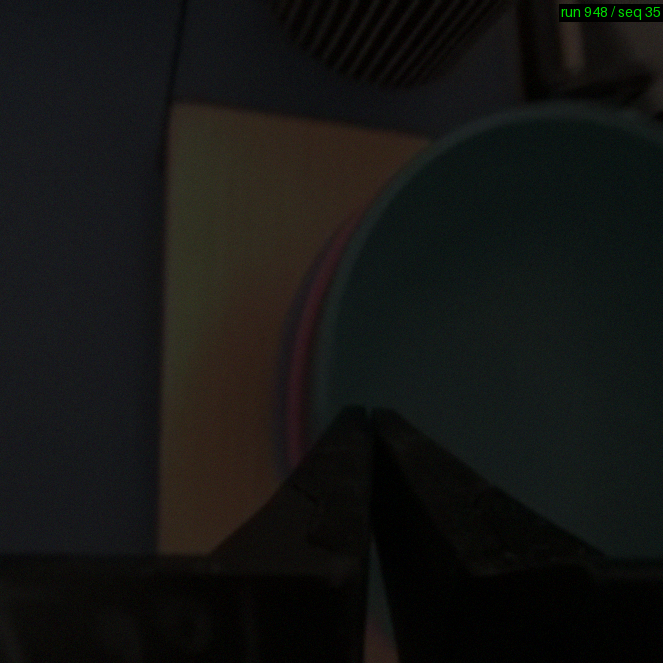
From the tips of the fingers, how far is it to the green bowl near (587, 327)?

Approx. 11.9 cm

